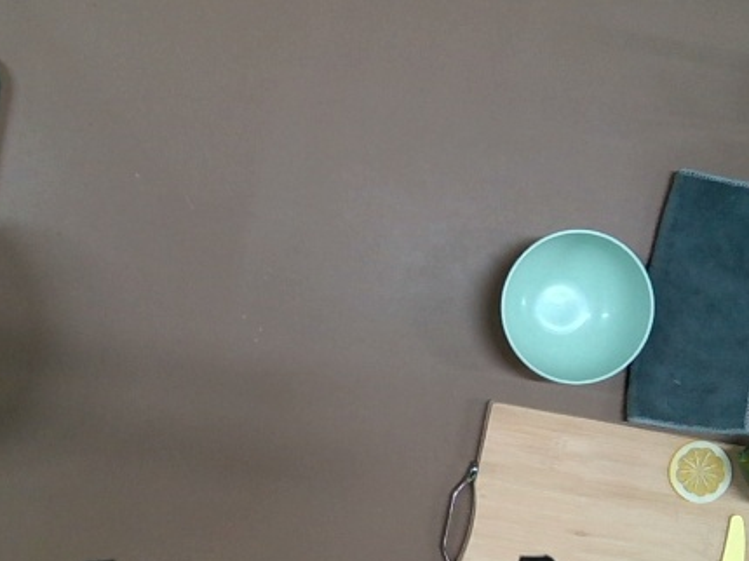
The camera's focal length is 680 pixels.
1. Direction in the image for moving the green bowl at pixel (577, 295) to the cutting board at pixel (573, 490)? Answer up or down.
down
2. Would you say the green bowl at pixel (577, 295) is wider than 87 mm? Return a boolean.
true
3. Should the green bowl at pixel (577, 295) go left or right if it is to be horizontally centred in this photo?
left
